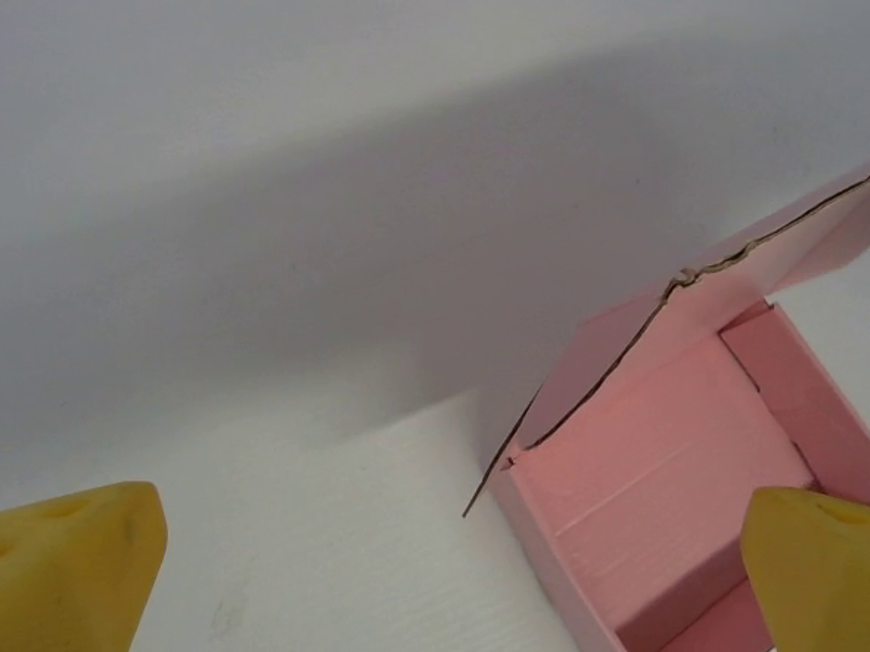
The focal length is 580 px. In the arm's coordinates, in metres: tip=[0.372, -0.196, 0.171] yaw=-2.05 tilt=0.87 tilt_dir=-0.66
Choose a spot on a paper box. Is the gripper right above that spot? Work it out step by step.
Paper box: pixel (687, 400)
Going straight down, the gripper lands at: (375, 525)
Offset right in the picture ≈ 0.149 m
Offset up in the picture ≈ 0.057 m
Picture right, in the arm's axes = (cos(yaw), sin(yaw)) = (cos(-2.05), sin(-2.05)) = (-0.461, -0.887)
Picture up, in the arm's axes = (-sin(yaw), cos(yaw)) = (0.887, -0.461)
Move = offset right × picture right + offset up × picture up = 0.149 × (-0.461, -0.887) + 0.057 × (0.887, -0.461) = (-0.018, -0.158) m
Target = tip + move = (0.372, -0.196) + (-0.018, -0.158) = (0.354, -0.354) m
Distance to move = √((-0.018)² + (-0.158)²) = 0.159 m
Lined up (within 0.02 m)? 0.159 ≥ 0.02, so no
